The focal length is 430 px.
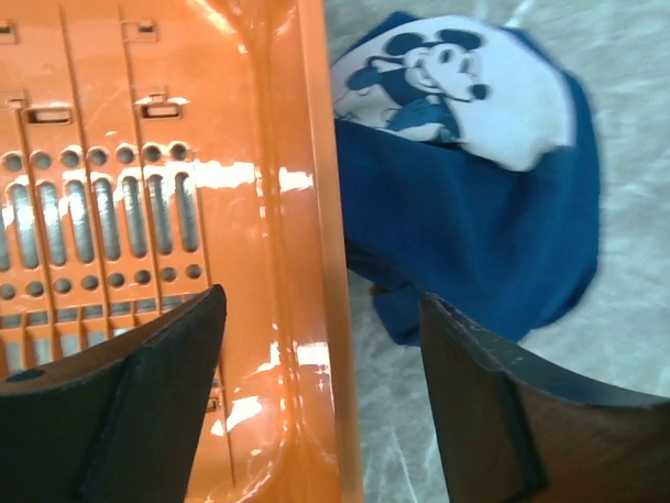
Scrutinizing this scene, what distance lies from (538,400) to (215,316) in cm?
10.1

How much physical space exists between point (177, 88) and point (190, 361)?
0.208 meters

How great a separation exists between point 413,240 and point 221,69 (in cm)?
15.9

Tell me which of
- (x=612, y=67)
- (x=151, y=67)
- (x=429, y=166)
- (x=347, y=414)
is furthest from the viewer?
(x=612, y=67)

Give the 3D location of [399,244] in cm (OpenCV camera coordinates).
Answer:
(3.7, -0.4, 24.7)

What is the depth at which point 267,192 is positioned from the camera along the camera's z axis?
0.281 metres

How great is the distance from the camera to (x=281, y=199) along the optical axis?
25.8 cm

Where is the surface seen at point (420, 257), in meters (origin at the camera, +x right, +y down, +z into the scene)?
(0.050, 0.003, 0.250)

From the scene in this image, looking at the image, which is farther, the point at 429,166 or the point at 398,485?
the point at 398,485

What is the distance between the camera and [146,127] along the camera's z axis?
26.5 centimetres

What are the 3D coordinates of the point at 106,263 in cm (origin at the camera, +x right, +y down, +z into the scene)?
(-14.4, 0.8, 27.0)

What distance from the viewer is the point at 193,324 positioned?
0.116 metres

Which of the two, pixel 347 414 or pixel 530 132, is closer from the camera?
pixel 347 414

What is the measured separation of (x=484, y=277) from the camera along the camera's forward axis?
25.5 cm

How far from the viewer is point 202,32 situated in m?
0.263

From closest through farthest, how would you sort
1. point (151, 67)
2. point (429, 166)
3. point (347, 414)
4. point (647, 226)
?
point (347, 414) → point (429, 166) → point (151, 67) → point (647, 226)

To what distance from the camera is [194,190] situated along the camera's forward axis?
0.903ft

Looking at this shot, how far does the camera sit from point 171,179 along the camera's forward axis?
0.272 metres

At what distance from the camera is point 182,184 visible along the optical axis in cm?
27.3

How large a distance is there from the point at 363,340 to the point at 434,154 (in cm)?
15.7

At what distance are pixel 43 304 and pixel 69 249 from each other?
3.7 centimetres

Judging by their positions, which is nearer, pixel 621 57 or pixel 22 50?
pixel 22 50

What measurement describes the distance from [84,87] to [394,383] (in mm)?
294
